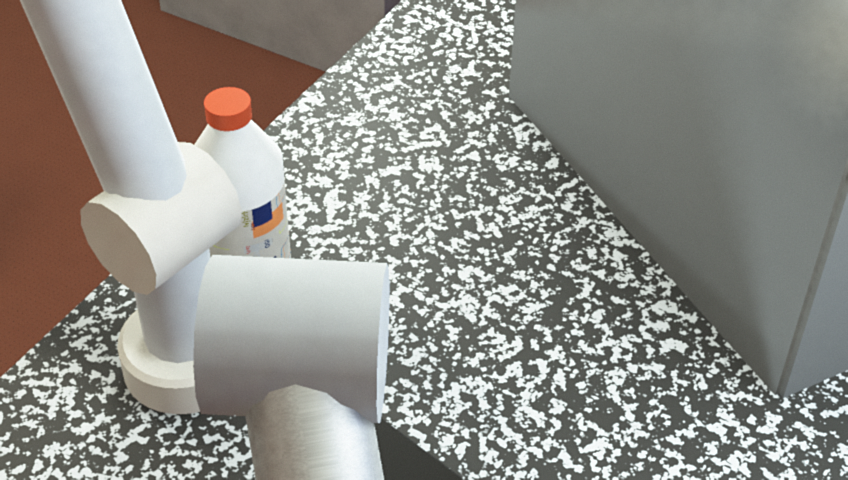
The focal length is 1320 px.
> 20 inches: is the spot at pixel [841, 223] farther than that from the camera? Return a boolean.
true
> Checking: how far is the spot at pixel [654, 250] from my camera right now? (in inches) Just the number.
39.2
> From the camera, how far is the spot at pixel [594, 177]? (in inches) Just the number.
41.1
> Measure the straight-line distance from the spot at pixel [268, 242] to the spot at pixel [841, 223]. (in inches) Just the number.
14.9
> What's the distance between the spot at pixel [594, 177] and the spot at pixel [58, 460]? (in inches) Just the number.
18.1
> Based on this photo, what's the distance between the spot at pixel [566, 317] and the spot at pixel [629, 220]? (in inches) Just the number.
4.2
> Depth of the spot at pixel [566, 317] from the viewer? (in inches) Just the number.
37.6
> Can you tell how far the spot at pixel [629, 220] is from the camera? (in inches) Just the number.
40.0
